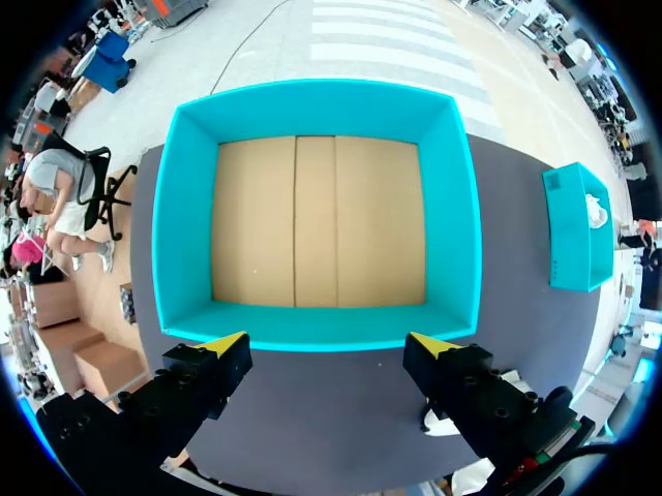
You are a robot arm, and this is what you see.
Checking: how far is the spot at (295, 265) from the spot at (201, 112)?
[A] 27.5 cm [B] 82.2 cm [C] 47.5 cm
A
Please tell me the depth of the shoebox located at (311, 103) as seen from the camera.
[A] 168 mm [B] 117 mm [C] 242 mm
C
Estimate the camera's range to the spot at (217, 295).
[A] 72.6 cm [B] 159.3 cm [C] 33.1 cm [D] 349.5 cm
C
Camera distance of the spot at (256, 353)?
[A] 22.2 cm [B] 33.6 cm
B
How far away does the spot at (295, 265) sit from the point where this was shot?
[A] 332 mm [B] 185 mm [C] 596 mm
A
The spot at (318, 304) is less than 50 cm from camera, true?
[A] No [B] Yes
B
